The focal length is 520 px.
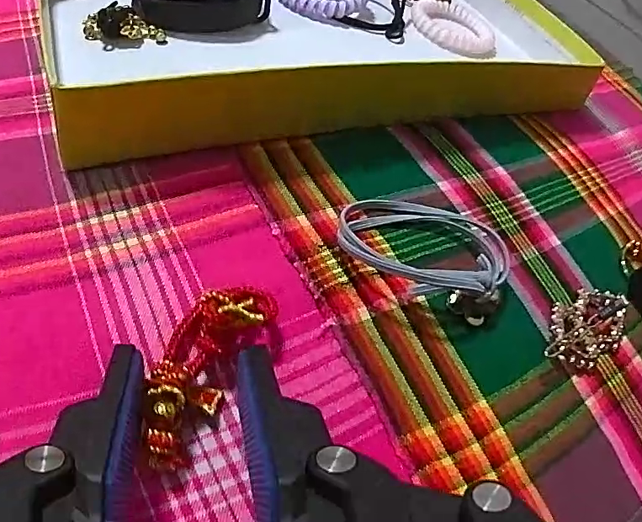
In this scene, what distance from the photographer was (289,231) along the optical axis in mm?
162

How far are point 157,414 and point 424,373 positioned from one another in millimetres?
75

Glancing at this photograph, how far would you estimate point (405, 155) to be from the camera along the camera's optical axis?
0.658 feet

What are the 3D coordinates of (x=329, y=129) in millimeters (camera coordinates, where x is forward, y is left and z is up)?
(194, -4, 50)

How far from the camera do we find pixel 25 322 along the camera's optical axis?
12.0 cm

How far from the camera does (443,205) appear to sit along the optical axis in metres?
0.187

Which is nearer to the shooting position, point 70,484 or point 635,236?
point 70,484

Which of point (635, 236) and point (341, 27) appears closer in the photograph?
point (635, 236)

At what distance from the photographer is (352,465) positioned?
0.081 meters

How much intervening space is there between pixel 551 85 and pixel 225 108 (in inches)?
6.83

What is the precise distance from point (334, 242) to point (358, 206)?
0.057 feet

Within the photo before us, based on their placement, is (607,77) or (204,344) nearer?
(204,344)

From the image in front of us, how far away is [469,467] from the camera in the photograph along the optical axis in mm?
131

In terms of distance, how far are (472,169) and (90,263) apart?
15.1 cm

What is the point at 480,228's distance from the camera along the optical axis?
17.3 centimetres

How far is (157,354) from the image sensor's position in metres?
0.127

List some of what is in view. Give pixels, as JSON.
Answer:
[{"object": "red-and-gold knotted cord charm", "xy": [192, 378]}]

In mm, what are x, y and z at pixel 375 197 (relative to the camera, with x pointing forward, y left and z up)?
(182, -20, 22)
